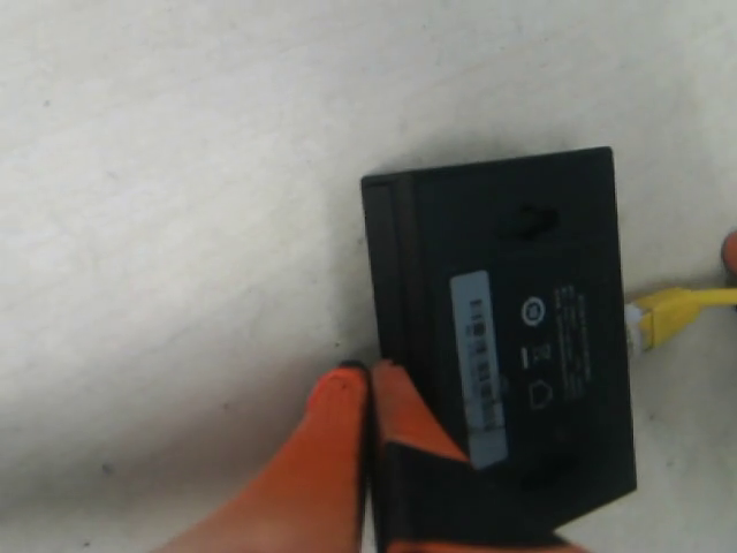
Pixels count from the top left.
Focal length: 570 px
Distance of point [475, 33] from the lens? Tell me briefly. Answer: The camera is separated from point [475, 33] by 13.6 cm.
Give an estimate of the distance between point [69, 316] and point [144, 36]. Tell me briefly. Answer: The distance of point [69, 316] from point [144, 36] is about 5.2 cm.
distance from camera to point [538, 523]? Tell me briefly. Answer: The camera sees point [538, 523] at a depth of 6.7 cm.
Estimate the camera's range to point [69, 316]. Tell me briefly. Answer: The z-distance from the camera to point [69, 316] is 10.2 cm.
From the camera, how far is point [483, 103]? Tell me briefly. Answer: Measured from the camera, point [483, 103] is 13.7 cm away.
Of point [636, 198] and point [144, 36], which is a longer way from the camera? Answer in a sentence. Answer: Between point [636, 198] and point [144, 36], the object deeper in the scene is point [636, 198].
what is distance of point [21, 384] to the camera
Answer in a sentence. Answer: The distance from the camera to point [21, 384] comes out to 9.9 cm.
